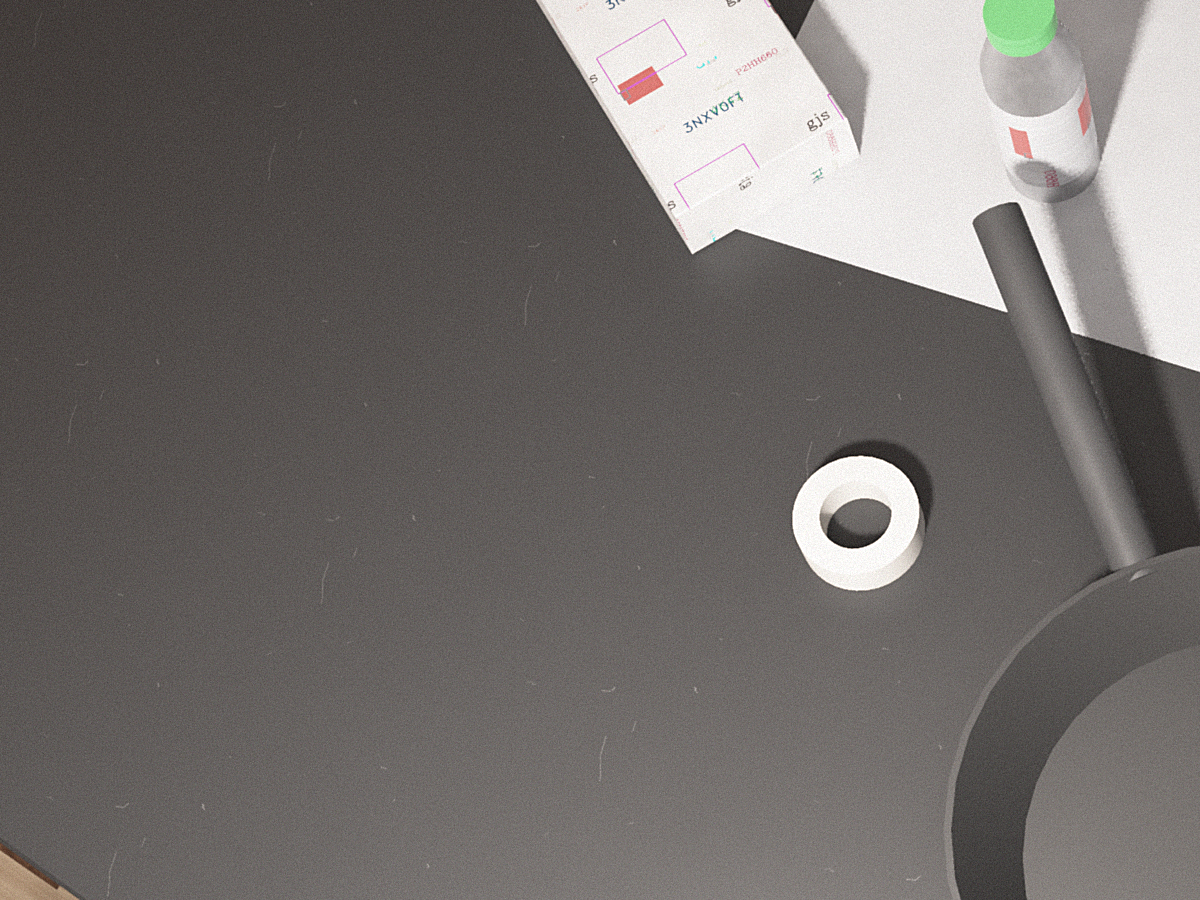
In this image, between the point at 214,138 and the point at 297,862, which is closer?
the point at 297,862

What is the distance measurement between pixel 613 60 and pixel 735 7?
0.202 ft

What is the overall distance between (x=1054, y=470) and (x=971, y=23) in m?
0.23

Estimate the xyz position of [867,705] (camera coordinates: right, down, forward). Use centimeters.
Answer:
(11.4, 10.9, 132.1)

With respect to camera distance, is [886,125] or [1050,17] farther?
[886,125]

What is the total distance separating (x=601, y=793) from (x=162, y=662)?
0.724 ft

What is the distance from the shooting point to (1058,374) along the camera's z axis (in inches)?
51.00

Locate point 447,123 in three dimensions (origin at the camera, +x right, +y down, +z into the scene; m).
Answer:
(-0.074, -0.158, 1.493)

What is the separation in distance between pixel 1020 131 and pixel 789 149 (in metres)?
0.11

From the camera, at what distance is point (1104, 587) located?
4.168 ft

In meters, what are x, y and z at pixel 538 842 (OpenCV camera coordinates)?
(-0.026, 0.169, 1.332)

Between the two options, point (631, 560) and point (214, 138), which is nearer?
point (631, 560)

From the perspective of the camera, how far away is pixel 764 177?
140.6 centimetres

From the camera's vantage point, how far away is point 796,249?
1419mm

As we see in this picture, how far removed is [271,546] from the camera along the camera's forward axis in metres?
1.42

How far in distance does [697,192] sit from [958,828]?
0.33 m

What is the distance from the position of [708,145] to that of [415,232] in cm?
15.5

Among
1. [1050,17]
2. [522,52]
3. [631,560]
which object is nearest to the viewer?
[1050,17]

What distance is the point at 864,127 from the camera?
143.6 centimetres

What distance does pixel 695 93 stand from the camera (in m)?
1.42

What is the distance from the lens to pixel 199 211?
1.51 m

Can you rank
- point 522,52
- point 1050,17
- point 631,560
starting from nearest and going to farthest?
point 1050,17, point 631,560, point 522,52

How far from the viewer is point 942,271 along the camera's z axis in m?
1.40
